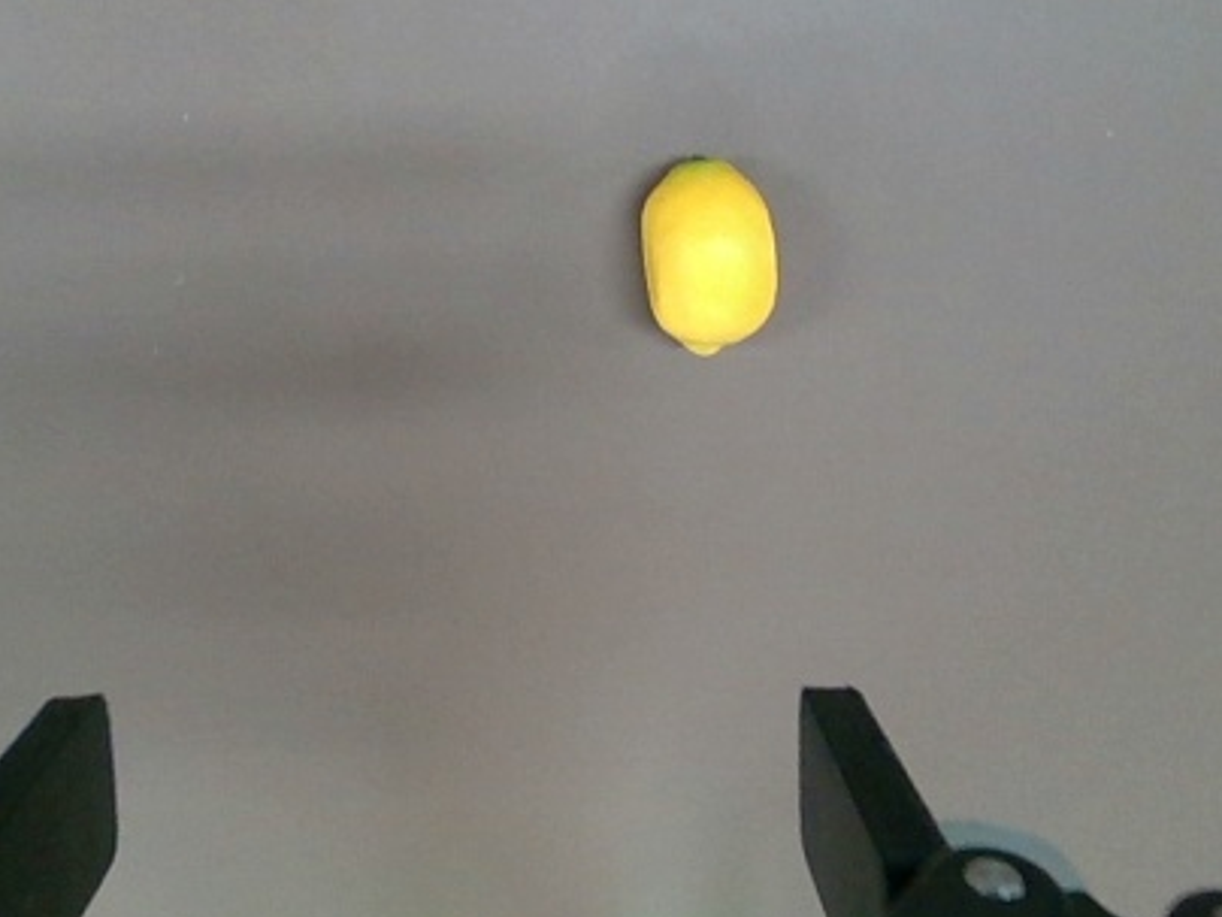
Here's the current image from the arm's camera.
For the lemon seen at (x=703, y=219), the width is 5.8 cm.
Tip to tip, the lemon seen at (x=703, y=219) measures about 9.1 cm.
The lemon seen at (x=703, y=219) appears at a camera distance of 52.1 cm.
